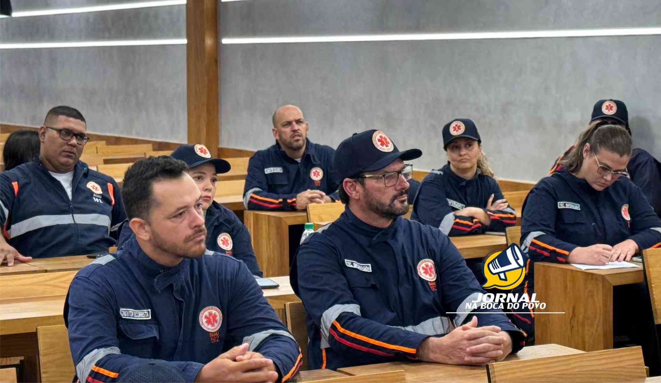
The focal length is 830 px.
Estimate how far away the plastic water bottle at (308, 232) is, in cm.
414.8
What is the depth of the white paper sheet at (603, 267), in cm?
369.7
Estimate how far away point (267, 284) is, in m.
3.301
